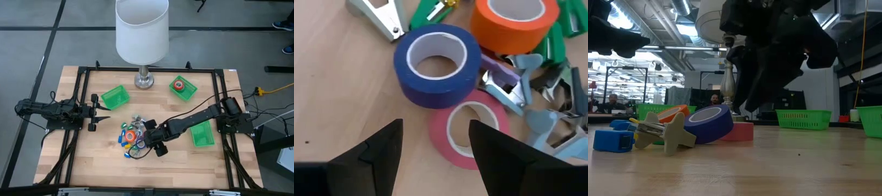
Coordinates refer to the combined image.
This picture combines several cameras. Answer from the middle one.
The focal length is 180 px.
Do you know how far the fingertips are from the purple roll seen at (437,62)? Use a full sentence. The distance separating the purple roll seen at (437,62) from the fingertips is 7.0 centimetres.
How far is the pink-red roll seen at (440,134) from where the fingertips are? Reply in plain English. Straight-line range from the fingertips to the pink-red roll seen at (440,134): 2.4 centimetres.
The orange roll seen at (515,22): still ahead of the fingertips after they advance 7 centimetres in the direction they face? (yes/no) no
To aim at the orange roll seen at (515,22), where should the TCP go, across and up or down? Use a full sentence. Centering the claw on the orange roll seen at (515,22) means moving it 5.6 centimetres to the right and 6.3 centimetres up.
